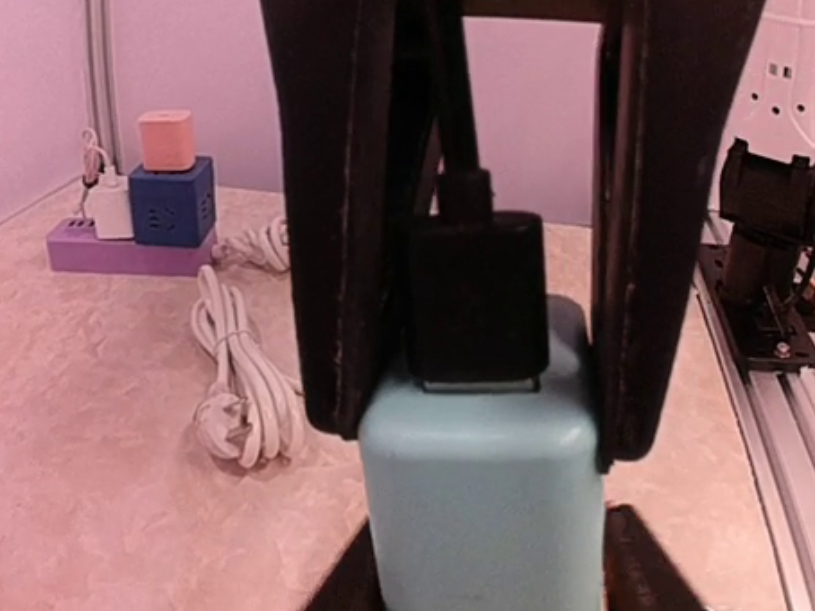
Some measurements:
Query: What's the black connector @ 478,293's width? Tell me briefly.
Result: Something like 0.014 metres.
